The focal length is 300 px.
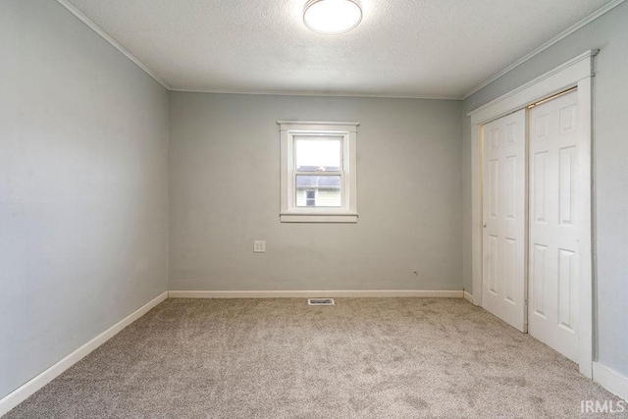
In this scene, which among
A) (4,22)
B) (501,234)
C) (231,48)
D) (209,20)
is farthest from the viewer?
(501,234)

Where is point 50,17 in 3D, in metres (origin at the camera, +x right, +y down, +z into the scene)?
(-1.64, -1.20, 1.87)

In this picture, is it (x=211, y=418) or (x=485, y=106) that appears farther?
(x=485, y=106)

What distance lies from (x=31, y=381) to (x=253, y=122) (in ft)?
9.48

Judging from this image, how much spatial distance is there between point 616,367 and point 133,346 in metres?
3.32

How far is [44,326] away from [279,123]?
9.02ft

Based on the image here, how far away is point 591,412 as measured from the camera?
1646mm

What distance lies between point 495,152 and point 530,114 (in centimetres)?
52

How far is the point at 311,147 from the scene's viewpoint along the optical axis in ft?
12.2

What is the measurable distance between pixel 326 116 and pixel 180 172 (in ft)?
6.09

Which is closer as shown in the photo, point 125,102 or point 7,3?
point 7,3

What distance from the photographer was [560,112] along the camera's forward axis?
90.8 inches

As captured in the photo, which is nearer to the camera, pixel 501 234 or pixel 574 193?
pixel 574 193

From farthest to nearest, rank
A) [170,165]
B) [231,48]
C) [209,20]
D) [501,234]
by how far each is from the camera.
[170,165] → [501,234] → [231,48] → [209,20]

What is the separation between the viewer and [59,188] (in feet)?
6.38

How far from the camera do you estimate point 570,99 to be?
222 centimetres

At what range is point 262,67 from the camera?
2.88m

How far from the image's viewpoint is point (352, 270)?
143 inches

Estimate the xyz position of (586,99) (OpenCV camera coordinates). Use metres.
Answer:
(1.83, -0.74, 2.01)

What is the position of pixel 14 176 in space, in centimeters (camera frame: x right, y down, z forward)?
(-164, -18, 164)

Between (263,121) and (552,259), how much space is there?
313cm

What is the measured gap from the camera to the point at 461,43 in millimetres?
2434

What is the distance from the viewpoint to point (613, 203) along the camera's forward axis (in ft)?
6.11
